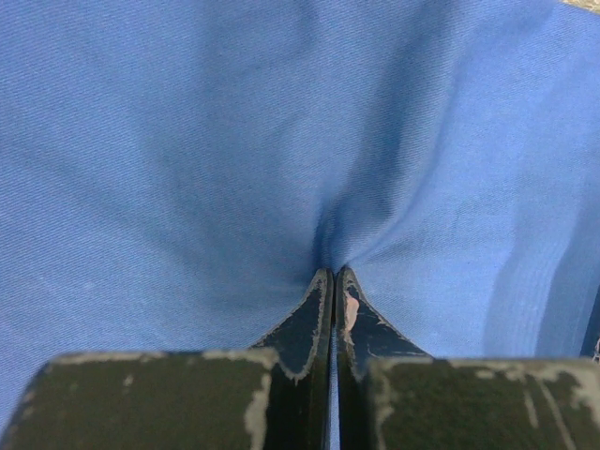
Which would the camera see as farther away: point (x=451, y=264) or point (x=254, y=121)?
Answer:
Point (x=451, y=264)
What distance is there between point (x=389, y=277) and point (x=412, y=106)? Report lengths in centimetres. No need to be exact.
Answer:
Approx. 6 centimetres
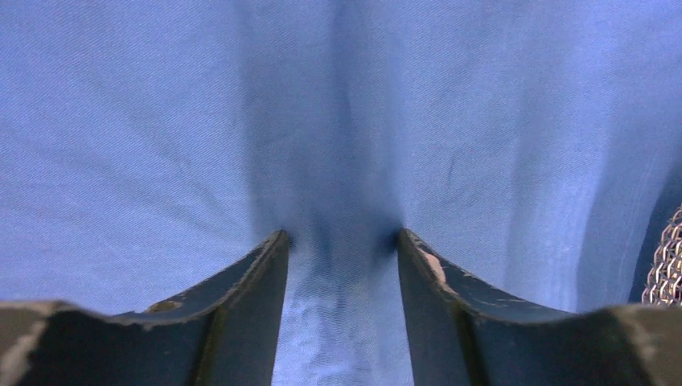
Which would the camera see as farther away: point (x=642, y=174) or point (x=197, y=314)?
Answer:
Point (x=642, y=174)
What distance is there between point (x=58, y=95) and point (x=197, y=314)? Report lengths in centimetres. No need to be exact.
Answer:
Approx. 12 centimetres
